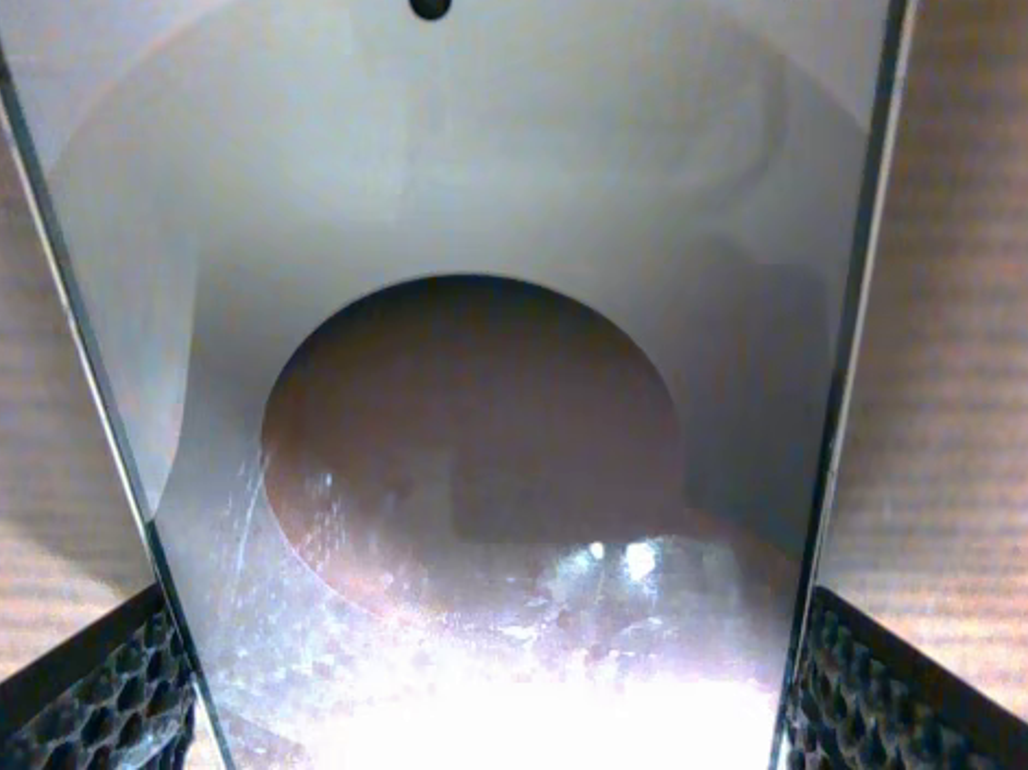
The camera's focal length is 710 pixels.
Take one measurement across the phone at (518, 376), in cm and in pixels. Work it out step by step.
Physical size ~ 8.7 cm
Edges: (88, 376), (850, 376)
Size in the image = 850 - 88 = 762 px
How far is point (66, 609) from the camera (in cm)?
9.6
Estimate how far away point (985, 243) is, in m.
0.07
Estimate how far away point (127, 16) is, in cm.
6.5
